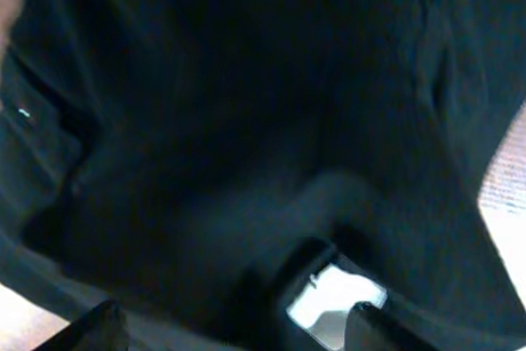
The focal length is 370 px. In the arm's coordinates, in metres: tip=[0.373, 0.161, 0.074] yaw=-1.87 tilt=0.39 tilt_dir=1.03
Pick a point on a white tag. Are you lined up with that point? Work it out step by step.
White tag: at (337, 288)
Going straight down, the gripper lands at: (278, 247)
Error right in the image ~ 0.021 m
Error up in the image ~ -0.018 m
Image right, in the arm's axes = (cos(yaw), sin(yaw)) = (cos(-1.87), sin(-1.87)) = (-0.295, -0.956)
Image up, in the arm's axes = (-sin(yaw), cos(yaw)) = (0.956, -0.295)
Move = error right * image right + error up * image up = 0.021 * (-0.295, -0.956) + (-0.018) * (0.956, -0.295) = (-0.023, -0.015) m
Target = tip + move = (0.373, 0.161) + (-0.023, -0.015) = (0.350, 0.146) m
Distance to move = sqrt((-0.023)**2 + (-0.015)**2) = 0.027 m
Lined up (within 0.02 m)? 0.027 >= 0.02, so no
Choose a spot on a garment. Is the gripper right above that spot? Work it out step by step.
Garment: at (239, 117)
Going straight down, the gripper lands at: (278, 247)
Error right in the image ~ -0.015 m
Error up in the image ~ 0.046 m
Image right, in the arm's axes = (cos(yaw), sin(yaw)) = (cos(-1.87), sin(-1.87)) = (-0.295, -0.956)
Image up, in the arm's axes = (-sin(yaw), cos(yaw)) = (0.956, -0.295)
Move = error right * image right + error up * image up = -0.015 * (-0.295, -0.956) + 0.046 * (0.956, -0.295) = (0.048, 0.001) m
Target = tip + move = (0.373, 0.161) + (0.048, 0.001) = (0.421, 0.162) m
Distance to move = sqrt(0.048**2 + 0.001**2) = 0.048 m
Lined up (within 0.02 m)? 0.048 >= 0.02, so no
